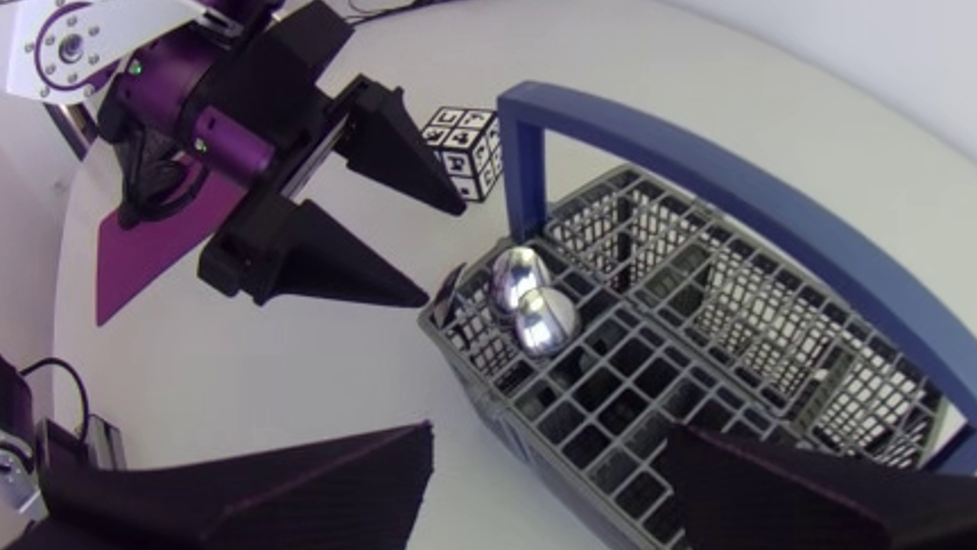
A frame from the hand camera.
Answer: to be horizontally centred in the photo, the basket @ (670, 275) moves left.
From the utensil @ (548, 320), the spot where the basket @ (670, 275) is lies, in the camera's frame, 0.058 m right, 0.021 m up and 0.023 m forward.
